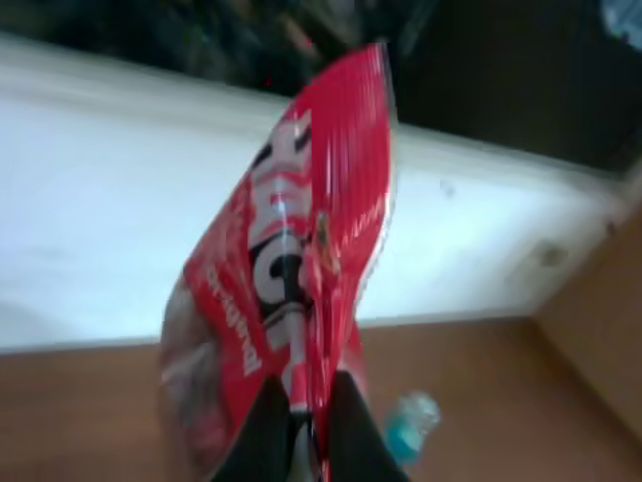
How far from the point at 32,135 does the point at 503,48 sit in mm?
577

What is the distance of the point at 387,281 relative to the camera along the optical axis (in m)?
0.841

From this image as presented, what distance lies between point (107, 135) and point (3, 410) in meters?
0.352

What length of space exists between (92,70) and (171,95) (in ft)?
0.247

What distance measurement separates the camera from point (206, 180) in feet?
1.716

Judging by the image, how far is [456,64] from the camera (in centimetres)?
58.1

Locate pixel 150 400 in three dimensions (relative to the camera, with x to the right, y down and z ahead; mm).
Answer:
(-232, 217, 583)

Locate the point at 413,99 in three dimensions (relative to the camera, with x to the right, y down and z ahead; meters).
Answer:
(0.126, -0.192, 0.593)

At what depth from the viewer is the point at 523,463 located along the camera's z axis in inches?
30.02

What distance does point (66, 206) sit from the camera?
0.475 metres

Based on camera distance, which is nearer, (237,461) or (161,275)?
(237,461)

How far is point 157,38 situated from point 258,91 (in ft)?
0.402

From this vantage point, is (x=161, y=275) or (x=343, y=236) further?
(x=161, y=275)

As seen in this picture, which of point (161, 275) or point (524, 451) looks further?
point (524, 451)

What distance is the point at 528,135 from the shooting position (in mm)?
725

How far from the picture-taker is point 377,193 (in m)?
0.096

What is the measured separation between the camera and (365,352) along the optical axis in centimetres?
81.4

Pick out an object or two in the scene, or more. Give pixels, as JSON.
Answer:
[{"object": "red packet", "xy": [285, 255]}]
